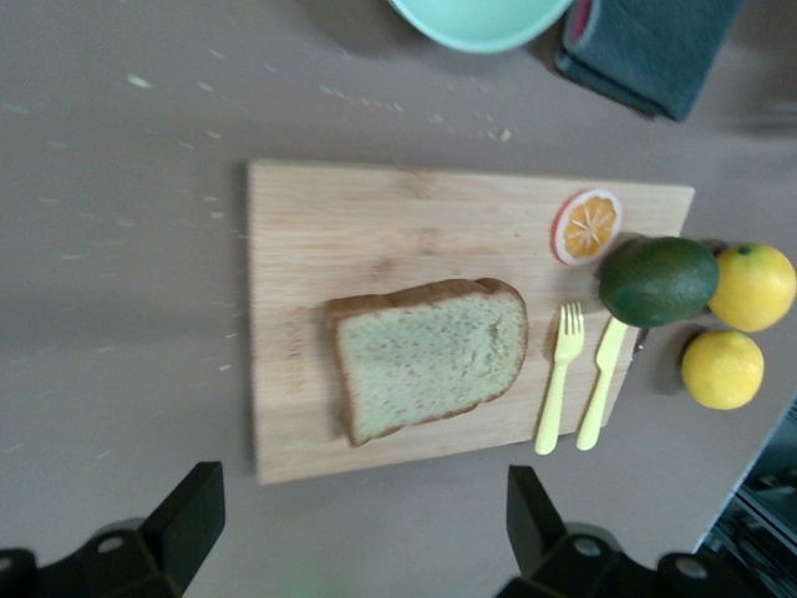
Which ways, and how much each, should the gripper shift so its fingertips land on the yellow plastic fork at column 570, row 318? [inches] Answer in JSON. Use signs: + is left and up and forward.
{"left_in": -5.8, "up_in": 0.8, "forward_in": 8.7}
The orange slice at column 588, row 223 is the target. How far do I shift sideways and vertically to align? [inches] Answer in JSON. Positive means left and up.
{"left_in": -5.8, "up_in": 3.7}
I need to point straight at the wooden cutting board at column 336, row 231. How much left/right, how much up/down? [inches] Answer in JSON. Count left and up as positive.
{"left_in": 1.1, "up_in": 3.4}
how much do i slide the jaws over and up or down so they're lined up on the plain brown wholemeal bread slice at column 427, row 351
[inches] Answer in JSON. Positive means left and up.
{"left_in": -1.2, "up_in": 0.2}
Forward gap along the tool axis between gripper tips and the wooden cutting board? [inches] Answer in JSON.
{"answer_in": 5.5}
